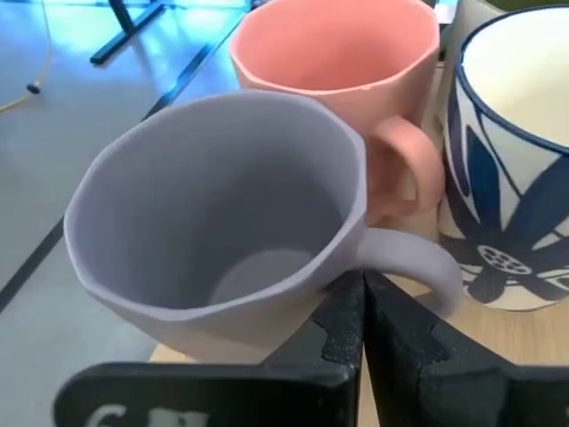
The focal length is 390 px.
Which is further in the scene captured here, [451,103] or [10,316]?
[10,316]

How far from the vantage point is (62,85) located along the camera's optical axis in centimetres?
238.1

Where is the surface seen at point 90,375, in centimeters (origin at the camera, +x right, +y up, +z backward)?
(-1.8, -1.5, -3.7)

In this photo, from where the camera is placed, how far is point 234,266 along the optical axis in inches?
6.92

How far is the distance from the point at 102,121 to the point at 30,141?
0.363 m

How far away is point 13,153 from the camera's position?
79.80 inches

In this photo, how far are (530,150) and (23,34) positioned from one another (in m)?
3.580

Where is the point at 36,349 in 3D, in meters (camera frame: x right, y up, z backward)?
(-0.783, -0.432, -1.291)

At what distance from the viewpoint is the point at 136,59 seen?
2.449 meters

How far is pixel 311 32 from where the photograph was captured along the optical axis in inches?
7.58

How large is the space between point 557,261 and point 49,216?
74.47 inches

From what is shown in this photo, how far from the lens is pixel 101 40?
2.673m

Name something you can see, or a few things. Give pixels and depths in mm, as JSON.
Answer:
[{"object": "coral pink mug", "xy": [338, 53], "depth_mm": 201}]

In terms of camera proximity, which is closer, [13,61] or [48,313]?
[48,313]

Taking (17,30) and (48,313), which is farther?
(17,30)

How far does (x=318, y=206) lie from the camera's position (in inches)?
5.95

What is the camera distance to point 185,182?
150 mm

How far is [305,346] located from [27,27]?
3683 mm
